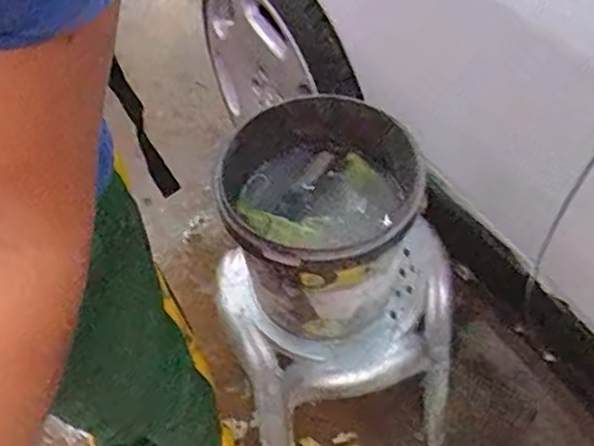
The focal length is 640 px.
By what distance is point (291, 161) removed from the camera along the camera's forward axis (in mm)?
806

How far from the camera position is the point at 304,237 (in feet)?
2.454

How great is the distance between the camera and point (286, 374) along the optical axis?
0.854m

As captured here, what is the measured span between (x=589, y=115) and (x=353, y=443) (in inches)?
28.25

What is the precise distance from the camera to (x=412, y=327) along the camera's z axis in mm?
849

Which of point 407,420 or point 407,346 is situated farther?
point 407,420

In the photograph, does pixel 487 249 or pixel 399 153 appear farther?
pixel 487 249

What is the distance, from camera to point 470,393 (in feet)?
3.956

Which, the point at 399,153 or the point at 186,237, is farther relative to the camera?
the point at 186,237

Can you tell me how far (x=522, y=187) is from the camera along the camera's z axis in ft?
2.620

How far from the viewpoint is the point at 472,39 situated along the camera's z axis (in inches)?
30.37

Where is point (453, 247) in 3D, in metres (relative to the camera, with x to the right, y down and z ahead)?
(0.238, 0.037, 0.972)

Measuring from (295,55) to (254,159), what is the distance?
354 millimetres

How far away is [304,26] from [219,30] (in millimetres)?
392

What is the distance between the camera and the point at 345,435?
3.832 ft

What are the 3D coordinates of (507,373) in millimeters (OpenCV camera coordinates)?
(394, 282, 1201)

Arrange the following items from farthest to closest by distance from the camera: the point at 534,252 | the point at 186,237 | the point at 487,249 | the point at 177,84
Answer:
the point at 177,84 > the point at 186,237 > the point at 487,249 > the point at 534,252

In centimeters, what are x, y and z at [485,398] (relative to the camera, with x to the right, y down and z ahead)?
(35.3, 32.9, 119.9)

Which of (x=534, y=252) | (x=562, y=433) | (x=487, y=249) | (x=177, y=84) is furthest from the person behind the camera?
(x=177, y=84)

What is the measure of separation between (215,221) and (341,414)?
49.9 cm

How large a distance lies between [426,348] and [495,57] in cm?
38.6

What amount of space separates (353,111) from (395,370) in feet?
1.092

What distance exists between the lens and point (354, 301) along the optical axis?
744 mm
